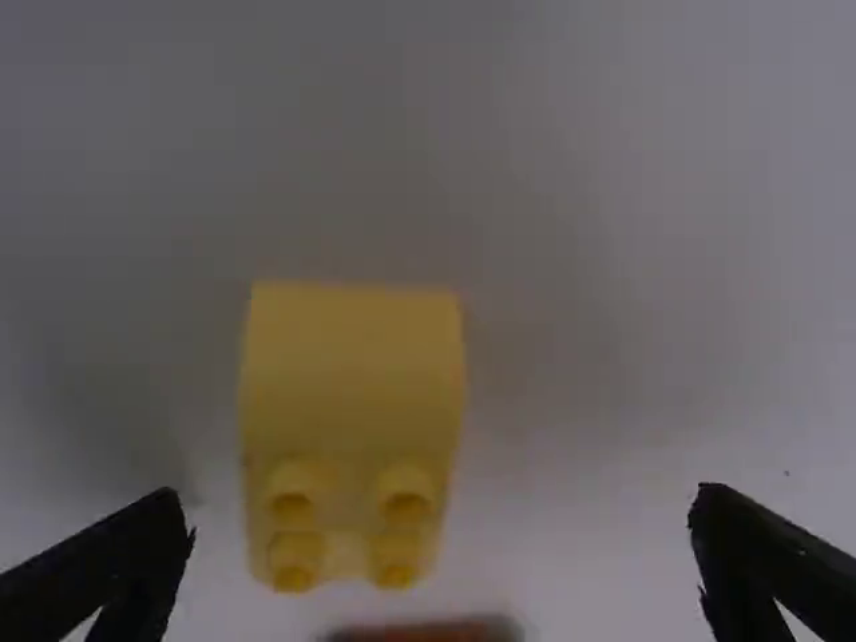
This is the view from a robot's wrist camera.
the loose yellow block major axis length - 0.050 m.
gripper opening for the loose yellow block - 0.030 m.
